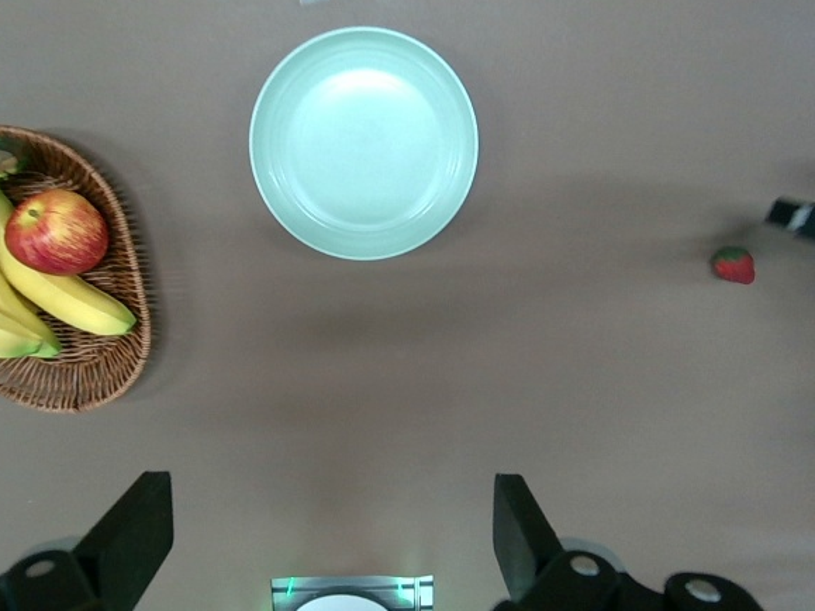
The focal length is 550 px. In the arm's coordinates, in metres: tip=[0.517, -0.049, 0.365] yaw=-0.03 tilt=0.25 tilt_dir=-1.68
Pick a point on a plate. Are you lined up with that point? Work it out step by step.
Plate: at (362, 131)
Spot straight below the gripper: (364, 215)
Offset right in the image ~ 0.000 m
Offset up in the image ~ 0.075 m
Image right, in the arm's axes = (cos(yaw), sin(yaw)) = (cos(-0.03), sin(-0.03)) = (1.000, -0.030)
Image up, in the arm's axes = (-sin(yaw), cos(yaw)) = (0.030, 1.000)
Move = offset right * image right + offset up * image up = 0.000 * (1.000, -0.030) + 0.075 * (0.030, 1.000) = (0.002, 0.075) m
New position = tip + move = (0.517, -0.049) + (0.002, 0.075) = (0.519, 0.026) m
Length of the move = sqrt(0.002**2 + 0.075**2) = 0.075 m
Lined up (within 0.02 m)? 0.075 >= 0.02, so no
